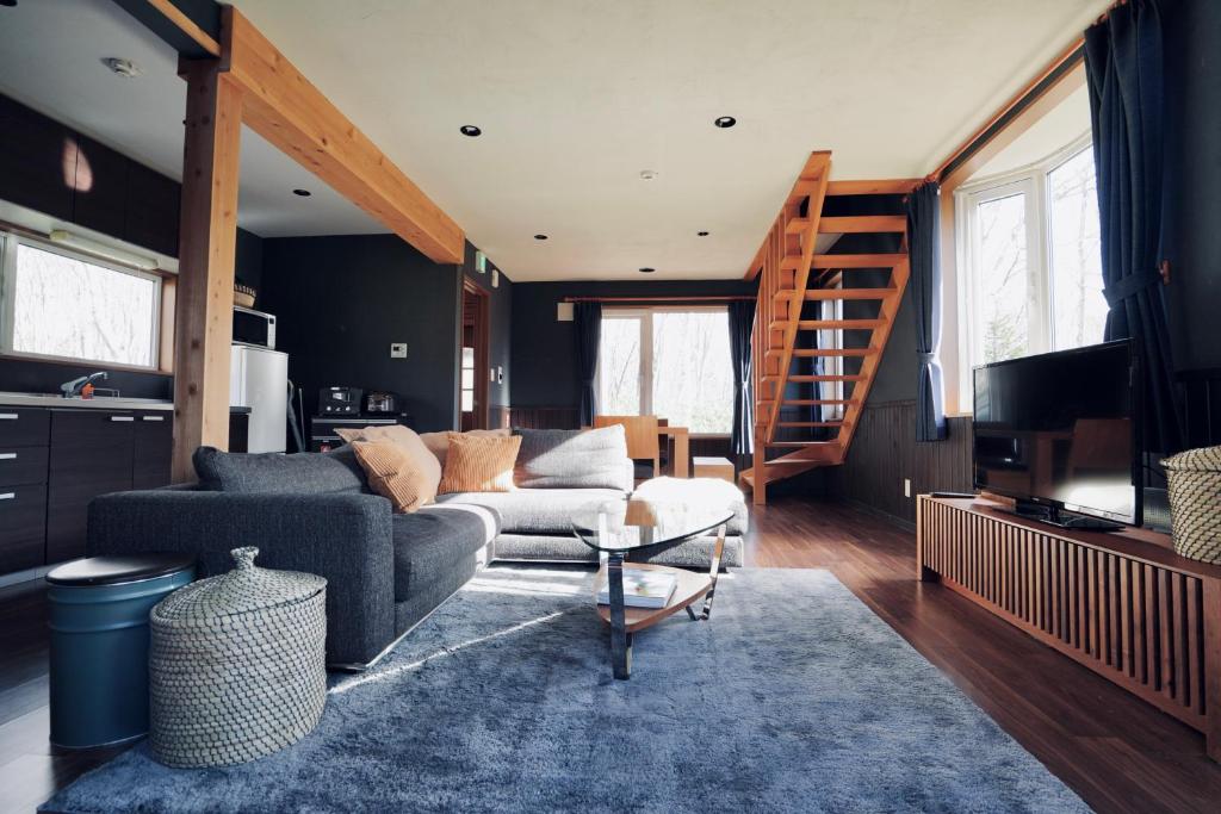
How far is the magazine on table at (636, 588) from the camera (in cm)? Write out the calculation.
Edges: (601, 584), (675, 590)
Actual size ≈ 26.7 cm
Apparent size = sqrt((675 - 601)^2 + (590 - 584)^2) = 74 px
Focal length ≈ 600 px
Depth = focal length * actual size / apparent size = 600 * 26.7 / 74 = 216.5 cm
